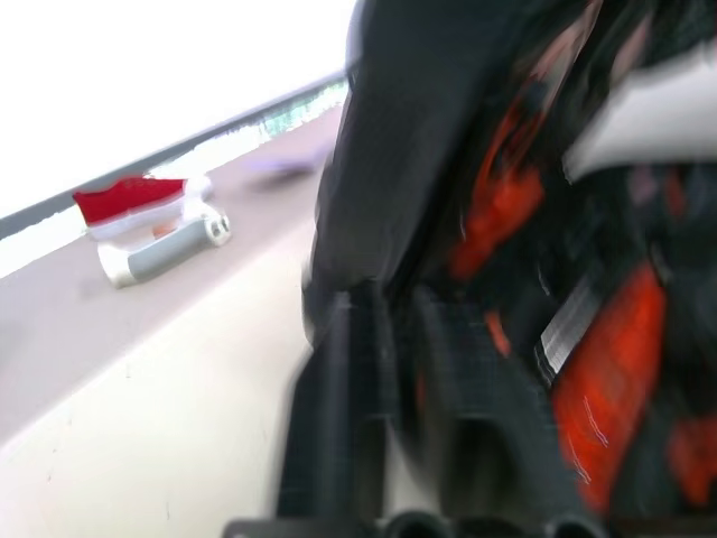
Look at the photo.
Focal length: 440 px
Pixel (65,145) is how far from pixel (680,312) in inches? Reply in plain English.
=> About 30 in.
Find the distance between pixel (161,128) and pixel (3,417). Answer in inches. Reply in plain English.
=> Roughly 25 in.
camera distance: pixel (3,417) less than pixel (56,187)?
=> Yes.
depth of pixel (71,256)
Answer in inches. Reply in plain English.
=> Roughly 17 in from the viewpoint.
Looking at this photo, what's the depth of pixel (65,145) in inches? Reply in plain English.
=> Close to 25 in.
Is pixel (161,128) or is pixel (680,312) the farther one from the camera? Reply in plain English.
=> That's pixel (161,128).
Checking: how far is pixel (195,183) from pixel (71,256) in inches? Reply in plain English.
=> It's about 6 in.
